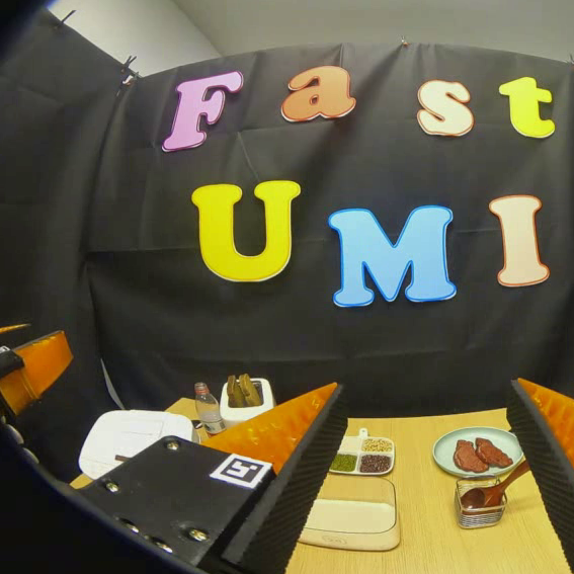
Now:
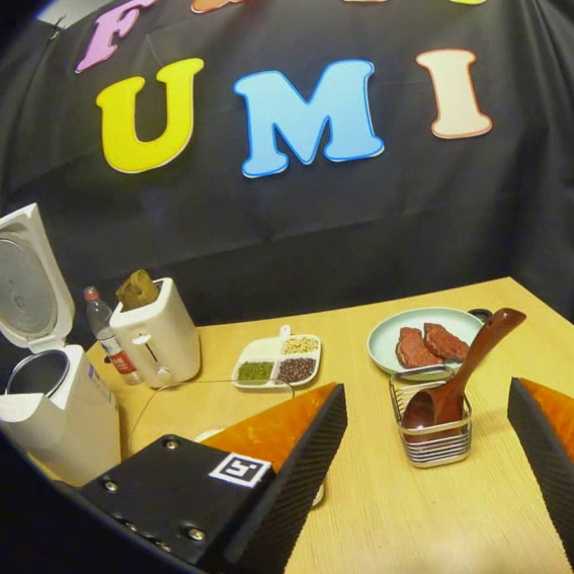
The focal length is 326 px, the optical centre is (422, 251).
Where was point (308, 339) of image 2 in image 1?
[383, 441]
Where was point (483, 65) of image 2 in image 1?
[547, 210]
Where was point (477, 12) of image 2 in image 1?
[544, 146]
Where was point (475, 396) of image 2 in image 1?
[511, 490]
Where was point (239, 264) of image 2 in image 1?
[322, 373]
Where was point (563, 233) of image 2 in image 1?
out of view
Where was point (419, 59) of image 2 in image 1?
[492, 205]
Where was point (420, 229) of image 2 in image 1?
[479, 359]
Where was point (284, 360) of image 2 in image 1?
[365, 455]
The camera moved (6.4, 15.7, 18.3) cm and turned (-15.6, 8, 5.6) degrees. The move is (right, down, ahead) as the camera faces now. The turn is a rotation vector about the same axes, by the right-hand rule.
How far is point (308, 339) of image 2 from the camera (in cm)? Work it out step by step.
Match in image 1: (383, 441)
Lens distortion: too large to triangulate
Depth by eye ~ 56.0 cm
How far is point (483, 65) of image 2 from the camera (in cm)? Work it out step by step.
Match in image 1: (547, 210)
Lens distortion: too large to triangulate
Depth by eye ~ 77.6 cm
